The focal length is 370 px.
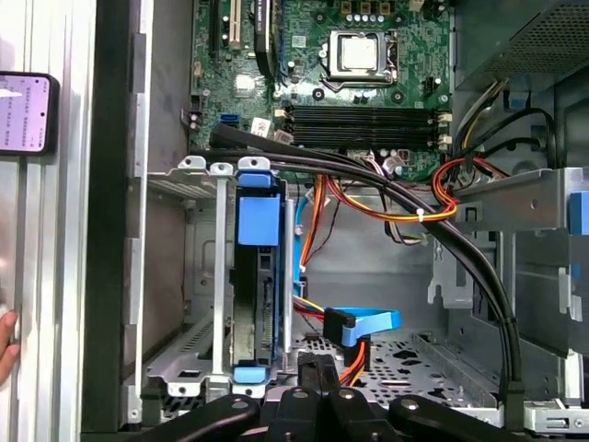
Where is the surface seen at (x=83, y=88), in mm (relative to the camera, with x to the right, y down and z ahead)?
(-211, -136, 360)

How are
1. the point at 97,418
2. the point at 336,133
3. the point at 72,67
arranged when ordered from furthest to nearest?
1. the point at 72,67
2. the point at 336,133
3. the point at 97,418

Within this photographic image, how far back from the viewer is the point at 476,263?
0.782 ft

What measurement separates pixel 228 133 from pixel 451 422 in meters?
0.23

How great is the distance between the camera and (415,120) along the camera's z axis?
33.8 cm

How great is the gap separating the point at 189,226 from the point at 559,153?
0.36m

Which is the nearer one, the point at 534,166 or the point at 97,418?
the point at 97,418

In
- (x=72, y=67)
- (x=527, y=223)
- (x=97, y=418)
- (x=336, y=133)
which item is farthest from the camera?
(x=72, y=67)

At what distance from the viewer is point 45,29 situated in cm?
36.1

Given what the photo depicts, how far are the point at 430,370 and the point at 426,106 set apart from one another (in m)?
0.23

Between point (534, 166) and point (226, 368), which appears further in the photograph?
point (534, 166)

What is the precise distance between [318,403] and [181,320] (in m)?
0.24

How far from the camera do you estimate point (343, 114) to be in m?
0.34

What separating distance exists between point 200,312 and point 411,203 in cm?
21.9

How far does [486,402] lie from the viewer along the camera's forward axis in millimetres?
207

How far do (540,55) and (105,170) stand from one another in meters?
0.33

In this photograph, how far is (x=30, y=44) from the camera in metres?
0.36

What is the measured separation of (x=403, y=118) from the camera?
33.8 centimetres

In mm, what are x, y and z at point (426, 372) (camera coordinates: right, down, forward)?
(97, 108, 266)

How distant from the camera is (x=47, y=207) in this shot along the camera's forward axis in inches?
14.09

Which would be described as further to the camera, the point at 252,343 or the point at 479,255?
the point at 479,255

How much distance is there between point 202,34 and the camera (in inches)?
13.56

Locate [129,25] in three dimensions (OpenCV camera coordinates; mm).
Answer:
(-85, -103, 185)
